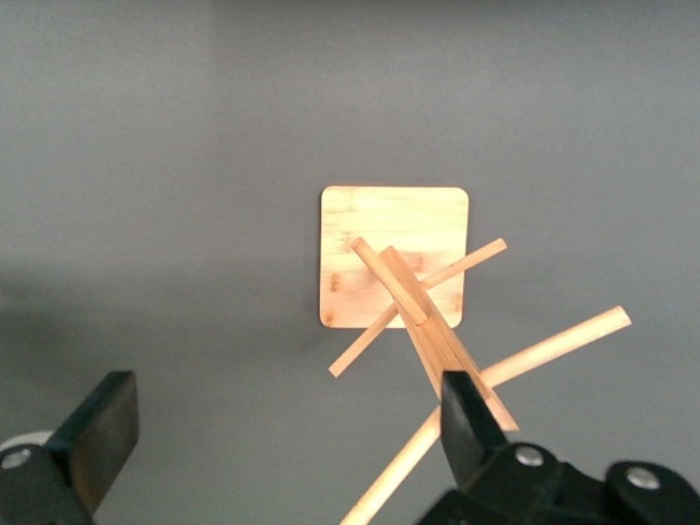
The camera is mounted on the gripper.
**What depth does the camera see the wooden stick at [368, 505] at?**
Depth: 26.3 cm.

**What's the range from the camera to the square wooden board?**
Looks like 57.3 cm.

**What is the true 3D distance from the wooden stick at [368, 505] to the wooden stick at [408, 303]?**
Just about 13.1 cm.

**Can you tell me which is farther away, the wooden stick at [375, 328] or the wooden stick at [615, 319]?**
The wooden stick at [375, 328] is farther.

